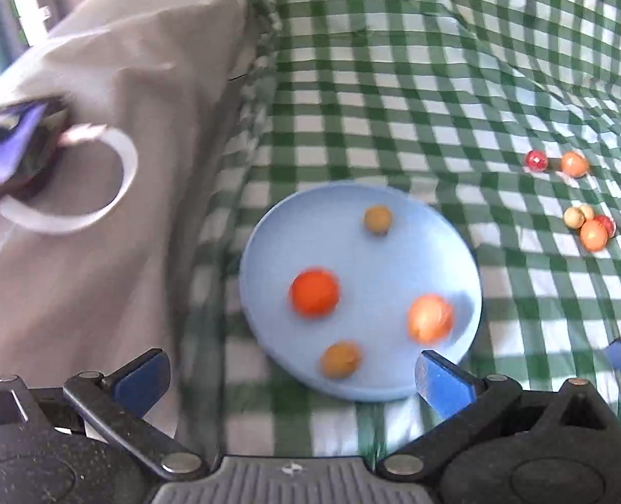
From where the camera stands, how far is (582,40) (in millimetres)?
506

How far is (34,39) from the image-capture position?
1.598 feet

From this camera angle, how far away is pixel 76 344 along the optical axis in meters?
0.160

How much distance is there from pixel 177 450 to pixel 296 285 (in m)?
0.221

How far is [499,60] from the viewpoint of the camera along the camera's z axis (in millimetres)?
482

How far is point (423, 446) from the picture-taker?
0.065 metres

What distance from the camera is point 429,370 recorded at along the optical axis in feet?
0.412

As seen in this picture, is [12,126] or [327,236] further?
[327,236]

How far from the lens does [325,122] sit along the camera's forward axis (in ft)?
1.446

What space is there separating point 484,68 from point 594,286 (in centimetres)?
37.6

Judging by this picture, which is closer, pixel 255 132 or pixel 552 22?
pixel 255 132

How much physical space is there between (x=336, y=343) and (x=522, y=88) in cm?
51.9

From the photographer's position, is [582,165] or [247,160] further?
[582,165]

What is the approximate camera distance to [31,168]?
5.91 inches

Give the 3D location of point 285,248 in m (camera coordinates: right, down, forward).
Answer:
(-0.021, -0.003, 0.316)

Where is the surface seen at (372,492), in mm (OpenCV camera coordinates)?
(10, 39, 52)

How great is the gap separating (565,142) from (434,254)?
367 mm

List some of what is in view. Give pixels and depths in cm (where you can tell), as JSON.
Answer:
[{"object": "red-orange fruit", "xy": [315, 292], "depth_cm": 27.8}, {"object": "light blue plate", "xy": [382, 268], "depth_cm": 32.1}, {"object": "white ring", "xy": [103, 187]}, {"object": "paler orange fruit", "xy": [430, 318], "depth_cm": 26.7}]
